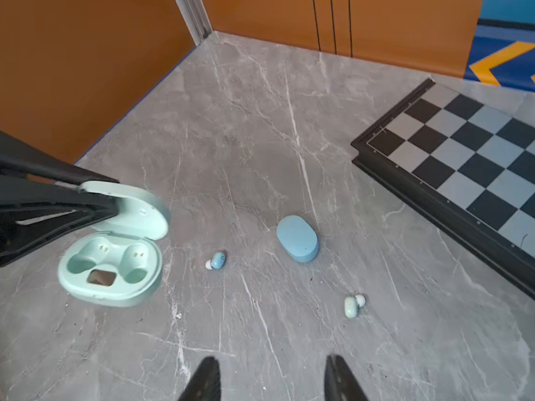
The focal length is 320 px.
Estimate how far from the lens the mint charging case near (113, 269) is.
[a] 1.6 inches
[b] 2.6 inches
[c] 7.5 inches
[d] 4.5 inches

[c] 7.5 inches

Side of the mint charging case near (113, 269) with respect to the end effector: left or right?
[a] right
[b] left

[b] left

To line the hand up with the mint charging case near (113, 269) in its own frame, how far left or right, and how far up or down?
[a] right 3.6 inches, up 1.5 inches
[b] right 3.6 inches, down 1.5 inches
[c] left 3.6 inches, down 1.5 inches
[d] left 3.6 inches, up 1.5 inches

[c] left 3.6 inches, down 1.5 inches

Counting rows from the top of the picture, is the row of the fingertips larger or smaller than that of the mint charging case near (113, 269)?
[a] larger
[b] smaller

[a] larger

